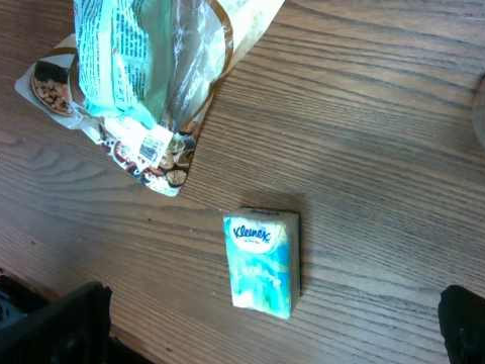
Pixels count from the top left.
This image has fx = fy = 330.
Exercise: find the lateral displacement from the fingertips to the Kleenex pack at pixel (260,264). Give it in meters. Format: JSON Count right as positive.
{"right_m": -0.016}

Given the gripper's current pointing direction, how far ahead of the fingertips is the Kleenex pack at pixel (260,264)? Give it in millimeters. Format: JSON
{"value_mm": 116}

